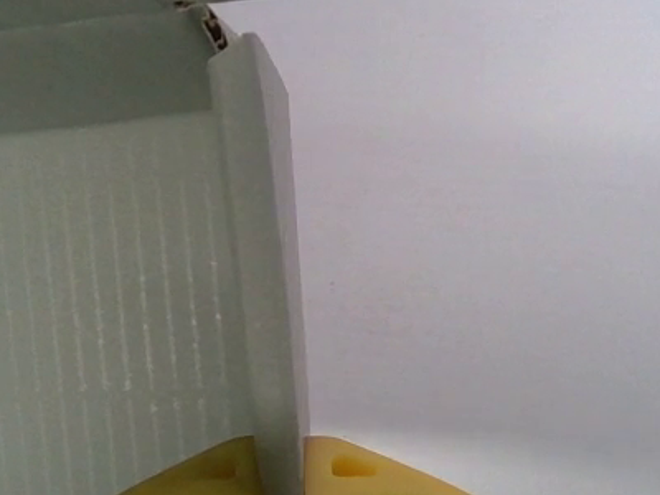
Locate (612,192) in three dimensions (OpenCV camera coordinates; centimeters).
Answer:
(9.1, -1.8, 21.6)

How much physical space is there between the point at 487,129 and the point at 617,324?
0.246 feet

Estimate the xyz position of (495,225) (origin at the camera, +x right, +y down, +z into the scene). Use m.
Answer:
(0.053, -0.007, 0.214)

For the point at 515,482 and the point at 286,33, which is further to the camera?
the point at 286,33

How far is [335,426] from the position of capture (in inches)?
7.73

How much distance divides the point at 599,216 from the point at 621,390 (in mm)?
54

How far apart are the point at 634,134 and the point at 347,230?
101mm

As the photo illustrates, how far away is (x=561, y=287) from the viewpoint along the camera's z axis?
0.679 ft

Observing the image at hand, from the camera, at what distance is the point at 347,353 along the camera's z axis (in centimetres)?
20.3

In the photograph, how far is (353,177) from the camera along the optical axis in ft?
0.728

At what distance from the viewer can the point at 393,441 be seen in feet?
0.638

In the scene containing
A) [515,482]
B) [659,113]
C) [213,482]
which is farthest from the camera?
[659,113]

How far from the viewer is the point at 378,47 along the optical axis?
0.780ft

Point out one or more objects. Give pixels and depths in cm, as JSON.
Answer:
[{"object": "paper box", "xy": [264, 296], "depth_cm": 7.2}]

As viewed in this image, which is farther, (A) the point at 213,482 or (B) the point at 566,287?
(B) the point at 566,287

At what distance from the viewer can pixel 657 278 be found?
207mm

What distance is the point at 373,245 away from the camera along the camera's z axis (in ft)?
0.702

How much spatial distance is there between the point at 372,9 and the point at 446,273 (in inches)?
4.16
